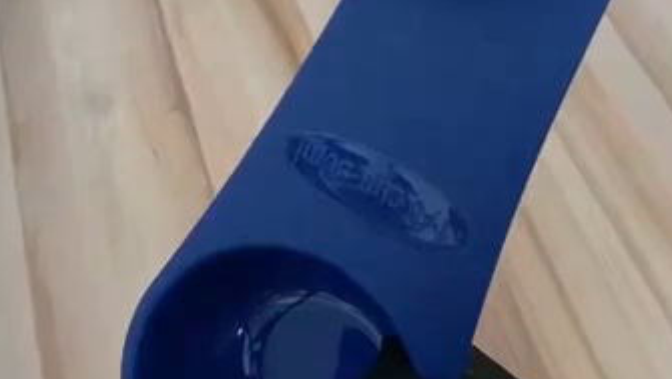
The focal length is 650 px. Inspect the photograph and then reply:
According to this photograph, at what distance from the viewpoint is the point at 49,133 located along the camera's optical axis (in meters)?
0.476

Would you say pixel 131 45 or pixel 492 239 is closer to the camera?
pixel 492 239

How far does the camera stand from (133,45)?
0.485m

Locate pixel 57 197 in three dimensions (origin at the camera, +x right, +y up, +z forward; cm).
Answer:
(-18.7, -0.6, 44.9)

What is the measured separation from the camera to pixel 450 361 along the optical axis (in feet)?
0.290

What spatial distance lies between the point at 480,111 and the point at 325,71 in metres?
0.026

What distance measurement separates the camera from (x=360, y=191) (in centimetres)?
10.0

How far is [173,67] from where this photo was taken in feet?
1.519

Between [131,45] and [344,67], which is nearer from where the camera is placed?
[344,67]

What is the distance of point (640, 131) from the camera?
0.337 m

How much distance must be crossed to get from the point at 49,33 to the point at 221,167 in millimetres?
209

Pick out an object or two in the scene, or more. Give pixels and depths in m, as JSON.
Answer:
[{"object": "dark blue plastic measuring cup", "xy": [378, 247], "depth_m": 0.096}]

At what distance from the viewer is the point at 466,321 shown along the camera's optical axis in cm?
9.0

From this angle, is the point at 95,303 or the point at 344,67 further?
the point at 95,303

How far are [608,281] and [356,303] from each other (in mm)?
243

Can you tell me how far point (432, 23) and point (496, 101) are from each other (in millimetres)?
18

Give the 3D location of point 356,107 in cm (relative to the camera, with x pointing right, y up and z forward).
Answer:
(0.3, 1.3, 10.5)

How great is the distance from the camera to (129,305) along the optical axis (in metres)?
0.395
